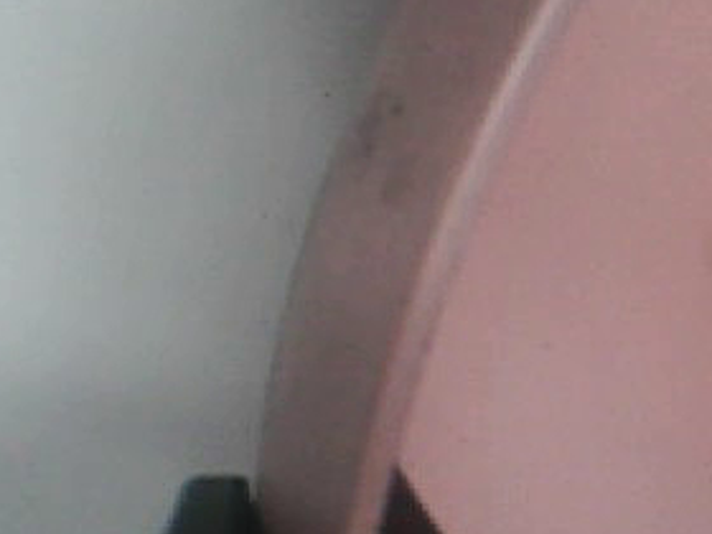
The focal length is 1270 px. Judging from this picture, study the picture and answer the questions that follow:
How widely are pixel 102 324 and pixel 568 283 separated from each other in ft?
0.319

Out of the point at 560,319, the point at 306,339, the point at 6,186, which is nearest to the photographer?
the point at 306,339

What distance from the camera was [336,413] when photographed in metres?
0.093

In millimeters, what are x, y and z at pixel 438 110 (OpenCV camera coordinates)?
(6, -11, 90)

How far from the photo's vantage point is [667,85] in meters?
0.132

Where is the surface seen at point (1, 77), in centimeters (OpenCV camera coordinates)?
(-5.4, -2.9, 19.1)

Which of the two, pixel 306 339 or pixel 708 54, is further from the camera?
pixel 708 54

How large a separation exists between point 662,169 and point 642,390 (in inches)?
0.98

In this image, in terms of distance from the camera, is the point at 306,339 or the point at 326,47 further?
the point at 326,47

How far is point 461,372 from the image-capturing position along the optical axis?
125 millimetres

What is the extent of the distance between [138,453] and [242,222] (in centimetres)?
4.4

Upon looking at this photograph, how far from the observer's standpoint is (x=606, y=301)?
13.7cm

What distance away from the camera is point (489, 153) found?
0.274ft

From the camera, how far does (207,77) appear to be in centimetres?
21.4

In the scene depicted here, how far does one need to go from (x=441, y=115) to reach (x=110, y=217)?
0.411 ft

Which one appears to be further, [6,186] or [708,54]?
[6,186]

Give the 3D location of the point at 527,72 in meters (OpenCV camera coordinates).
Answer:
(0.011, -0.013, 0.083)

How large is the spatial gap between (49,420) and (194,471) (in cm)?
3.1

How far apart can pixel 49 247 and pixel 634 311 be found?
0.099 meters

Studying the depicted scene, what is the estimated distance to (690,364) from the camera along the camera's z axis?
14.7cm

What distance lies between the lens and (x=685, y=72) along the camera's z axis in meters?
0.133

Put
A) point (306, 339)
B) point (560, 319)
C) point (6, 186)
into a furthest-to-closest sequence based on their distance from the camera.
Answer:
point (6, 186)
point (560, 319)
point (306, 339)

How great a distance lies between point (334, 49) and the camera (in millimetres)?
229
